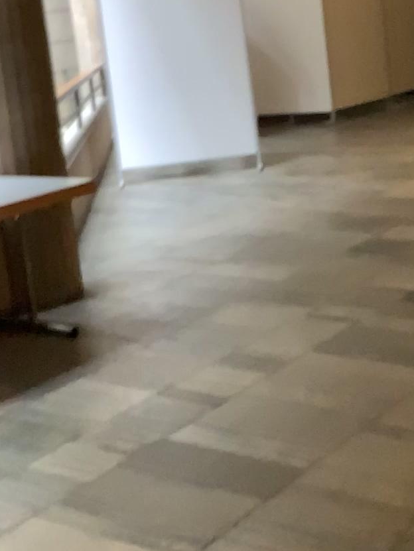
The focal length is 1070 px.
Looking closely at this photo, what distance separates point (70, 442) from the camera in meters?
3.83

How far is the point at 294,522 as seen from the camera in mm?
3067

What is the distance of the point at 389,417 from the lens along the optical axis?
3.70 meters

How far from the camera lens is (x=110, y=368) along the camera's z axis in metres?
4.52

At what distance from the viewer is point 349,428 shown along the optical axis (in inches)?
144

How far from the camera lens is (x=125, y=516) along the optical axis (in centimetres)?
323
